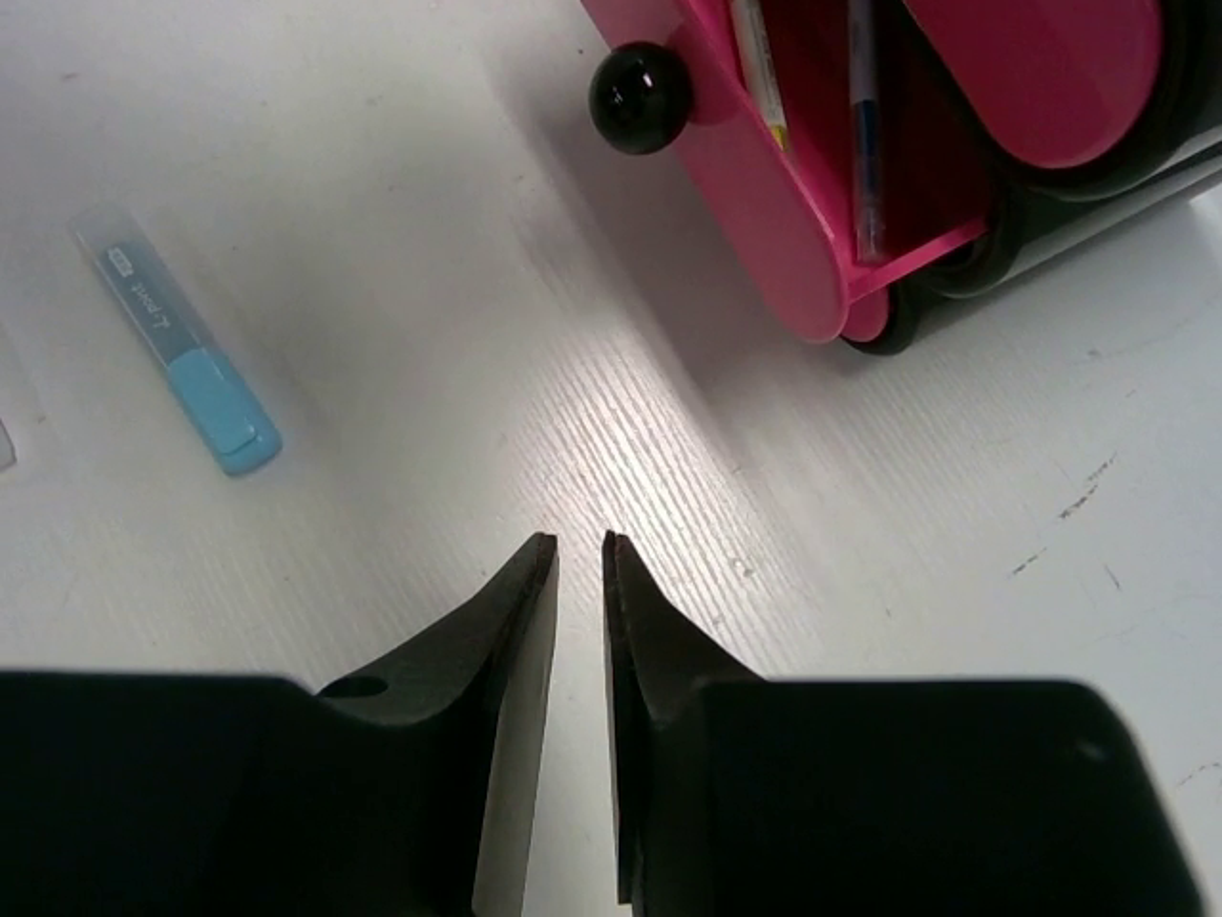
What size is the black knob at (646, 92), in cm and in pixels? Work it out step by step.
Physical size ≈ 3.0 cm
Opposite edges: (604, 135), (679, 60)
Size in pixels = √((679 − 604)² + (135 − 60)²) = 106 px
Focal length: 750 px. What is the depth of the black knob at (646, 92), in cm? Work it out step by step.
Depth = focal length × physical size ÷ size in pixels = 750 × 3.0 ÷ 106 = 21.2 cm
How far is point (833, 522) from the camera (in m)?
0.30
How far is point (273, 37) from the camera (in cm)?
31.6
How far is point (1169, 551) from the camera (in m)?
0.31
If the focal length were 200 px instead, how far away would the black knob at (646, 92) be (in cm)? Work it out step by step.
Depth = focal length × physical size ÷ size in pixels = 200 × 3.0 ÷ 106 = 5.7 cm
